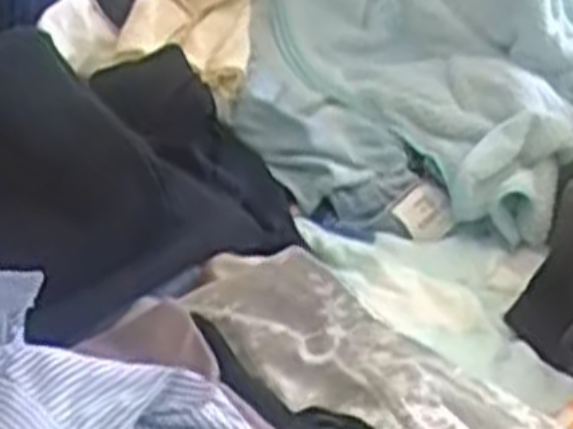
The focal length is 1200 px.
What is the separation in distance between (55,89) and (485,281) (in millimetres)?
377

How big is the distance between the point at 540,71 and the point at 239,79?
10.48 inches

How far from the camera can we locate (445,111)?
40.45 inches

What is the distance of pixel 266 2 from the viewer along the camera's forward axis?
1.04 m

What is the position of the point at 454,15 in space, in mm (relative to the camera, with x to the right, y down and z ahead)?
(146, -174, 1059)

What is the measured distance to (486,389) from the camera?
61.2 centimetres

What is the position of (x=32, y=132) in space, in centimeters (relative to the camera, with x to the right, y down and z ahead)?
(-14.0, -4.5, 65.4)

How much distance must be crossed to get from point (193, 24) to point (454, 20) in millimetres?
232

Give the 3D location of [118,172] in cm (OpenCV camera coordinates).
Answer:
(-8.8, -2.2, 62.3)

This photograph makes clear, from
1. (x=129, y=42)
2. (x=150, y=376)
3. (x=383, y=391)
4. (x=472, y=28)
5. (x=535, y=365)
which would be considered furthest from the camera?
(x=472, y=28)

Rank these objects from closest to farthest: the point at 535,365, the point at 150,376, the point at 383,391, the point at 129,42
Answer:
the point at 150,376 < the point at 383,391 < the point at 535,365 < the point at 129,42

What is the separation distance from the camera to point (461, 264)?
899 millimetres

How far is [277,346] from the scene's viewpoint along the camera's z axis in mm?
601

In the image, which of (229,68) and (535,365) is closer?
(535,365)

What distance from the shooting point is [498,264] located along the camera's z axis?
0.90m

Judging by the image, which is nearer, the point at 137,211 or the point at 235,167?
the point at 137,211

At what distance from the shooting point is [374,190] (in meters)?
0.96

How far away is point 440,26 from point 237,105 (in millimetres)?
231

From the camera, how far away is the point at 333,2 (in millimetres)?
1067

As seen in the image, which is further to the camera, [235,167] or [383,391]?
[235,167]

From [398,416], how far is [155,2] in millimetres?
515

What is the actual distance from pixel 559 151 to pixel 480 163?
75 millimetres

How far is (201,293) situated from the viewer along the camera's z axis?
0.64m
